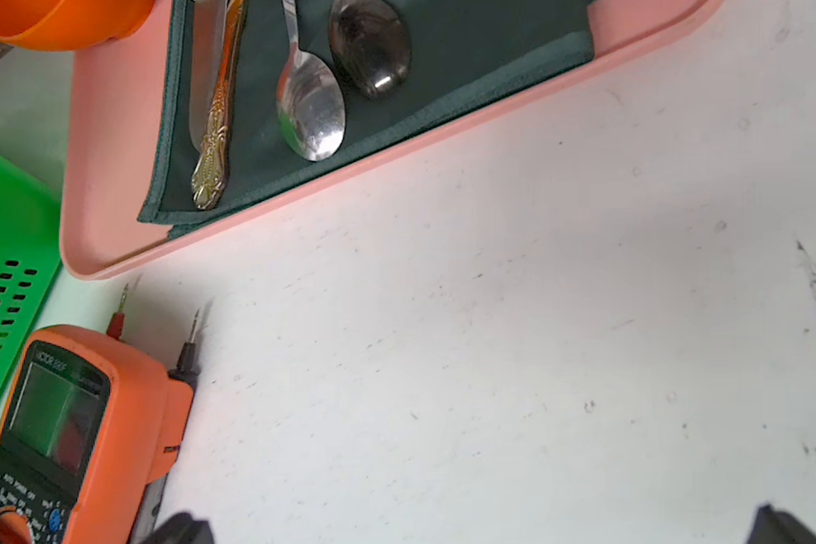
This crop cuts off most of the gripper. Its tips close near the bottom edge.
the pink tray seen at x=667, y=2 ahead of fingertips along the approach axis - 17 centimetres
remaining TCP advance to the orange multimeter seen at x=94, y=418 - 11 centimetres
the pink tray vertical misalignment, end effector frame - up 6 centimetres
required lateral move for the pink tray - right
the orange multimeter seen at x=94, y=418 sideways correction - left 16 centimetres
